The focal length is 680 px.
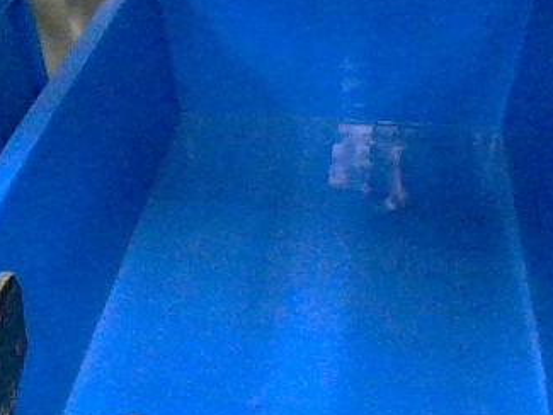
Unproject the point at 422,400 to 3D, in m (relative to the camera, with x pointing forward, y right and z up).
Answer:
(0.459, 0.095, -0.126)

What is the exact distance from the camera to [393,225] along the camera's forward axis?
58.6 centimetres

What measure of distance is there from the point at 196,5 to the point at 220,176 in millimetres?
165

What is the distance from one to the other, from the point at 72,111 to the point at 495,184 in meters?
0.382

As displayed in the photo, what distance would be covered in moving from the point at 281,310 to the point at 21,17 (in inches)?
14.00

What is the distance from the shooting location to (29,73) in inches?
23.99

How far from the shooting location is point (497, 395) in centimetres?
46.2

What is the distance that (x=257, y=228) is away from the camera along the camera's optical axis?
0.584m

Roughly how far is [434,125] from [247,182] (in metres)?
0.201

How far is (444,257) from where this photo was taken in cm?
55.6

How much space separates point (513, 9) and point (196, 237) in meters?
0.347

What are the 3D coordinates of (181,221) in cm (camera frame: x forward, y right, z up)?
(59.1, -8.3, -1.2)

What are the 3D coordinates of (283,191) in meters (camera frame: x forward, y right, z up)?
(0.620, 0.006, 0.015)

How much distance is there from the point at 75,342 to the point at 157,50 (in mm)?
289

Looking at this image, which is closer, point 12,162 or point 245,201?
point 12,162

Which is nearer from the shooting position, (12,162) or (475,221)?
(12,162)

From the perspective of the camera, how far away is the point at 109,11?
53.7 cm

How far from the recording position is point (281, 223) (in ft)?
1.933

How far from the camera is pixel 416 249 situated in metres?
0.565

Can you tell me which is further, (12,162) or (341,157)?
(341,157)

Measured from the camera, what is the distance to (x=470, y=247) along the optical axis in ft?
1.855
